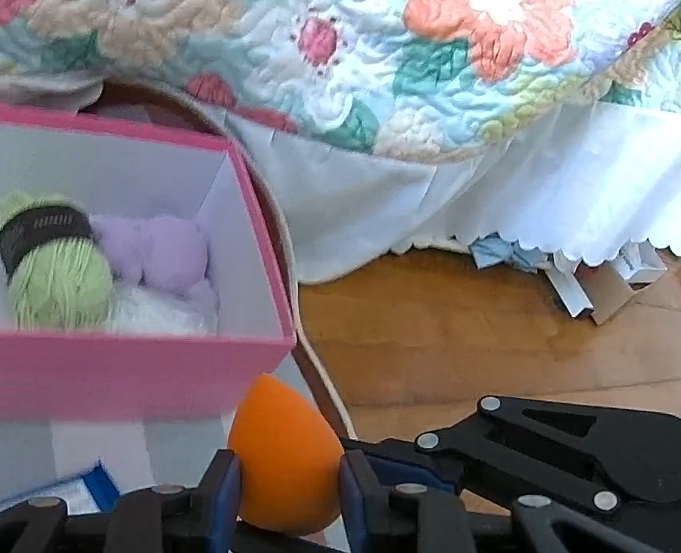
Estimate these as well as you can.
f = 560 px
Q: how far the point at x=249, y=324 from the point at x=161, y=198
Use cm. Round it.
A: 16 centimetres
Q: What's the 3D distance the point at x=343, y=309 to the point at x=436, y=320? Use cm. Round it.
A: 14 centimetres
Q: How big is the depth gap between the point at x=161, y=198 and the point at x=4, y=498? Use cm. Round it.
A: 20 centimetres
